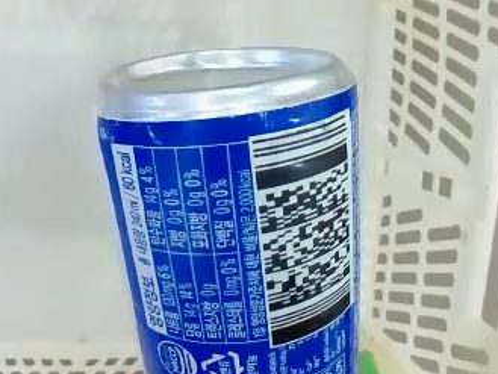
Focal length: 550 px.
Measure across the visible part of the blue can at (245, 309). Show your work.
Real size ~ 4.5 cm
Endpoints: (136, 311), (357, 307)
Size in pixels = sqrt((357 - 136)**2 + (311 - 307)**2) = 221 px
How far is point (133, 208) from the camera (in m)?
0.096
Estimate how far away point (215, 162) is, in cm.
8.6
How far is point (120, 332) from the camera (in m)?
0.348
